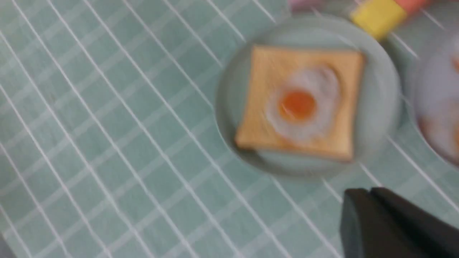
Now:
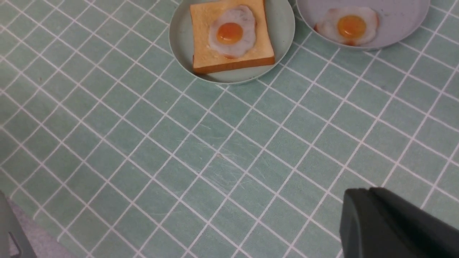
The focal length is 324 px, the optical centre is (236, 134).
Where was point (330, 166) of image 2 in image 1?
out of view
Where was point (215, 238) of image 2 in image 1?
out of view
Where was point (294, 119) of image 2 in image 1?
hidden
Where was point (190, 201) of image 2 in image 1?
out of view
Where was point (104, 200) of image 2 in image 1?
out of view
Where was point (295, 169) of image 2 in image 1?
out of view
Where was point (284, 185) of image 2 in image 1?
out of view
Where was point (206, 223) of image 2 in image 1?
out of view
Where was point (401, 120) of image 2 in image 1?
out of view
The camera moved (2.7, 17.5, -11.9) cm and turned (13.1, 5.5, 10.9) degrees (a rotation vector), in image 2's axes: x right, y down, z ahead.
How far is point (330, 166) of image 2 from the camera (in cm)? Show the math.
Match in image 1: out of view, so can't triangulate
Depth by eye ≈ 41.4 cm
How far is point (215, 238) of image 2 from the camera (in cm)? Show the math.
Match in image 1: out of view, so can't triangulate
Depth by eye ≈ 39.9 cm
